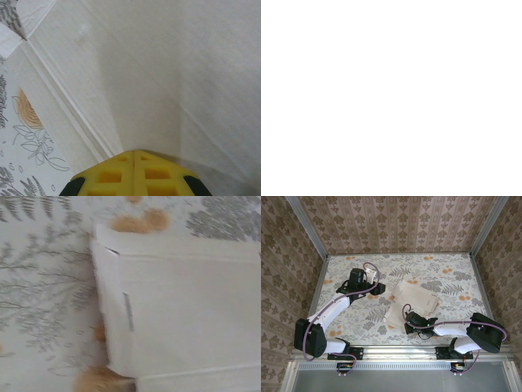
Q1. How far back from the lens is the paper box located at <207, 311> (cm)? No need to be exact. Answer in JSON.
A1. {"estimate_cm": 35}

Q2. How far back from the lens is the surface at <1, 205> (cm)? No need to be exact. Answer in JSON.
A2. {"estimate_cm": 32}

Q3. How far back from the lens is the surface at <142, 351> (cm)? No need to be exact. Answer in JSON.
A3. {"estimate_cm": 30}

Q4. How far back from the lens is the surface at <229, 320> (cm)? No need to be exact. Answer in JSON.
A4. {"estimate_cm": 35}

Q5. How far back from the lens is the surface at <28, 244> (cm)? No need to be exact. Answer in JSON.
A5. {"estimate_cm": 31}

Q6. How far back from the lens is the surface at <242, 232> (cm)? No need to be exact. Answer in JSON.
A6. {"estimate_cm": 42}

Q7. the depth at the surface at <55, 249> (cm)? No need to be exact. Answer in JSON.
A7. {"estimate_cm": 32}

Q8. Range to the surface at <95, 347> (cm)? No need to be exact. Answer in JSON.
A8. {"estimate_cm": 29}

